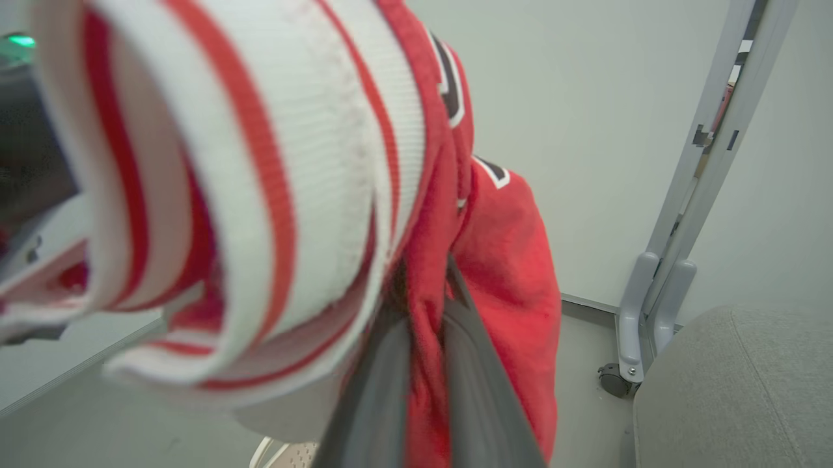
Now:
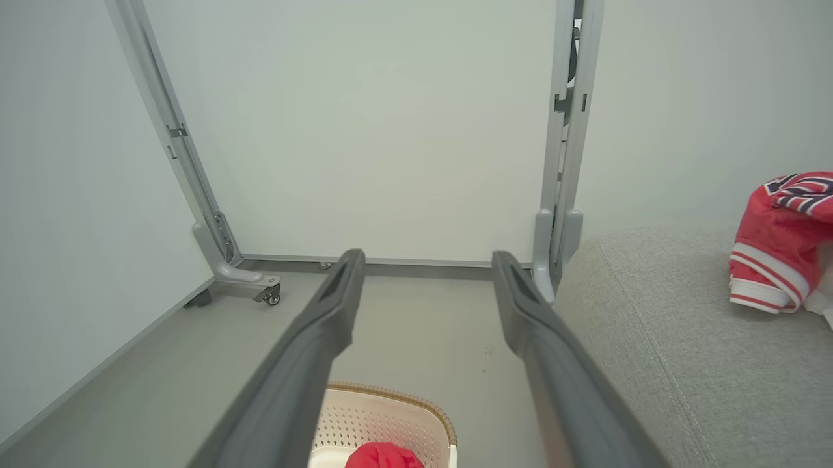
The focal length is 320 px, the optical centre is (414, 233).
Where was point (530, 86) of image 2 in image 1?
[668, 111]
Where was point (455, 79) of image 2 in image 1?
[578, 90]
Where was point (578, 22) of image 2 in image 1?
[746, 46]
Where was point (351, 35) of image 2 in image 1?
[470, 27]
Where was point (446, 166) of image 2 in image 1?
[544, 183]
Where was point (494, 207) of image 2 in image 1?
[588, 237]
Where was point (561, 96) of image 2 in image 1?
[705, 128]
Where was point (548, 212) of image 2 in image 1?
[654, 256]
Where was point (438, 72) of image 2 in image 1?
[559, 79]
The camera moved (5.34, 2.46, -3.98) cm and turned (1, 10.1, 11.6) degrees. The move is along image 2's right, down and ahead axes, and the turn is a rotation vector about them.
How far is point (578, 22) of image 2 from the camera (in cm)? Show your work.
Same point in image 1: (746, 46)
Lens distortion: too large to triangulate
Depth by eye ≈ 60.0 cm
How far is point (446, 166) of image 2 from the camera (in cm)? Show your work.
Same point in image 1: (544, 183)
Lens distortion: small
Without the rotation = (544, 183) rotated by (-1, -10.1, -11.6) degrees = (471, 173)
Disparity in x = 471 - 446 = 25 px
Pixels from centre = 471 - 414 = 57 px
Depth = (focal length × move right - pixels from centre × move ahead) / disparity = (320 × 5.34 - 57 × (-3.98)) / 25 = (1708.8 - (-226.86)) / 25 = 1935.66 / 25 = 77.4 cm
